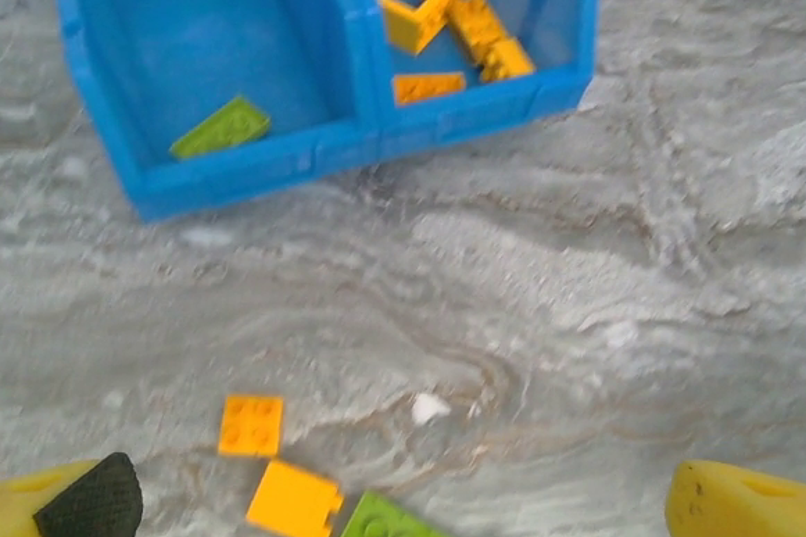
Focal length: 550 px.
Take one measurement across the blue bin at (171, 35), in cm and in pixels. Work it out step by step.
Physical size: about 30.7 cm
Opposite edges: (78, 86), (586, 86)
Size in pixels = 586 - 78 = 508 px
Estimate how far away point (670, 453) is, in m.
0.313
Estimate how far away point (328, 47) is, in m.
0.345
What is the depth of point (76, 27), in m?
0.276
